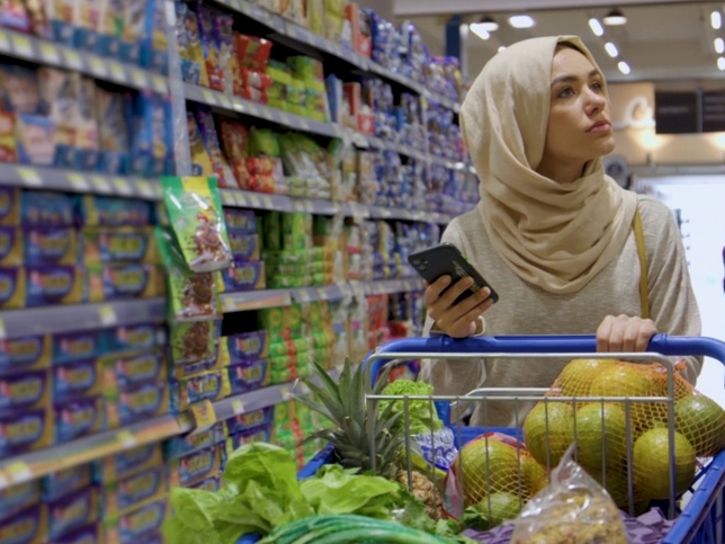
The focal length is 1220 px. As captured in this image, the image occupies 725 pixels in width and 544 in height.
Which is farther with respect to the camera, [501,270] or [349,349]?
[349,349]

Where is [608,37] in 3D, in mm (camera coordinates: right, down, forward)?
(3662, -3484, 18099)

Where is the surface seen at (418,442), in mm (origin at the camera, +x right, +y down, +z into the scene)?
(74, 226, 1616)

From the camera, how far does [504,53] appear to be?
2351 mm

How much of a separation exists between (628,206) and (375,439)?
1.06 metres

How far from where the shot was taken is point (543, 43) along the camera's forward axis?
229cm

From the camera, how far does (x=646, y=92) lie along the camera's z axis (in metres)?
20.0

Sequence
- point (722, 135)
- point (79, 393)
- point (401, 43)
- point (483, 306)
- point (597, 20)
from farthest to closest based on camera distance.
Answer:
1. point (722, 135)
2. point (597, 20)
3. point (401, 43)
4. point (79, 393)
5. point (483, 306)

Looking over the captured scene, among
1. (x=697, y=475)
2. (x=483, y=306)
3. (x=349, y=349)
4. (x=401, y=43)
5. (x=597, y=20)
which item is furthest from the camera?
(x=597, y=20)

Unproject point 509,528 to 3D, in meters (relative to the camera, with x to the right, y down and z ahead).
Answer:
(0.17, 0.29, 1.38)

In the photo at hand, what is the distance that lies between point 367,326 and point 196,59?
186cm

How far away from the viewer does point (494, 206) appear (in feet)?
7.84

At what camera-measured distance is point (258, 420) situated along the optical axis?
4.10 meters

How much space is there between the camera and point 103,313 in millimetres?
3041

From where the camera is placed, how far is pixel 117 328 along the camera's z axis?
319 cm

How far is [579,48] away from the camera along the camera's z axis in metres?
2.36

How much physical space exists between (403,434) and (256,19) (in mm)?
2785

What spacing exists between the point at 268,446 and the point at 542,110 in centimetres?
114

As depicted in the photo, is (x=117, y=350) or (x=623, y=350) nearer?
(x=623, y=350)

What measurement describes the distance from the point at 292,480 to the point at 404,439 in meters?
0.30

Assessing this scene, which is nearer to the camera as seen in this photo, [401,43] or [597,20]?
[401,43]

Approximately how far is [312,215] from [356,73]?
0.94m

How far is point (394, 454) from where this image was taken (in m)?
1.56
